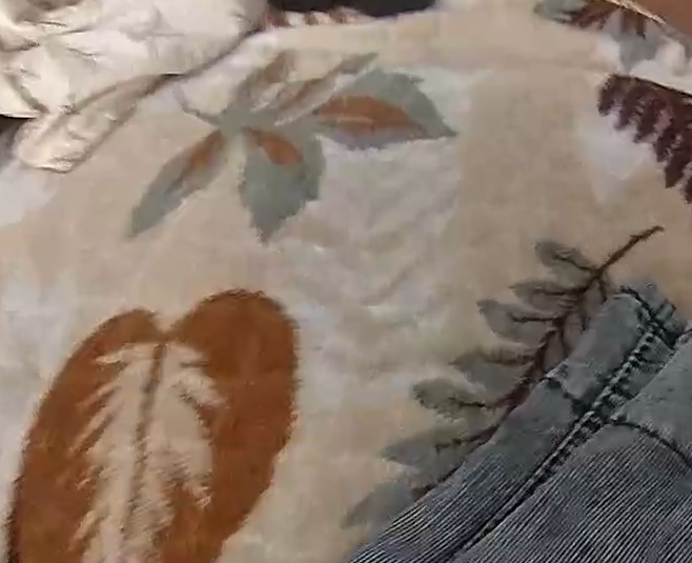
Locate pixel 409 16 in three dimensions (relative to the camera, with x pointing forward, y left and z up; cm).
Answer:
(38.4, -3.9, 17.1)

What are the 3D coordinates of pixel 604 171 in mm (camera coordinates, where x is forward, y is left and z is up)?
(288, -120, 58)

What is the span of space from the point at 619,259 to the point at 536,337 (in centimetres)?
5.7

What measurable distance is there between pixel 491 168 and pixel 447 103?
5.4cm

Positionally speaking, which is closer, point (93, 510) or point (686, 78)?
point (93, 510)

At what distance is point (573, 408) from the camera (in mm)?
201

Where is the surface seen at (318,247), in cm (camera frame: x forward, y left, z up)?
(27.1, 1.1, 1.4)

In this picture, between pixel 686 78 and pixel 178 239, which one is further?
pixel 686 78

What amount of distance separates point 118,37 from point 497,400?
0.302m

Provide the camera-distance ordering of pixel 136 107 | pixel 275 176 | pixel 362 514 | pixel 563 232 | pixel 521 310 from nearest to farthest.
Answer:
1. pixel 362 514
2. pixel 521 310
3. pixel 563 232
4. pixel 275 176
5. pixel 136 107

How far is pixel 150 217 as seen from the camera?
296 mm

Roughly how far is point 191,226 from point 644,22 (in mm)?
307

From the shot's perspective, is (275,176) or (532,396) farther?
(275,176)

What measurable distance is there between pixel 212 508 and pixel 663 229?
216 millimetres

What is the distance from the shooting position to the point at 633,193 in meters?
0.277

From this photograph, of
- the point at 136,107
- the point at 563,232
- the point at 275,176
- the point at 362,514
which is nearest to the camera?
the point at 362,514

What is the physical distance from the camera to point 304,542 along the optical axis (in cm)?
18.9

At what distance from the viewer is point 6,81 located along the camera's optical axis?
0.351 m

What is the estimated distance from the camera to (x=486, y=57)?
349 millimetres

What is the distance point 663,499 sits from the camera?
15.9 cm

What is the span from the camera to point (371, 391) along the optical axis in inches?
8.76

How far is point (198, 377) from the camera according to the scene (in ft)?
0.769
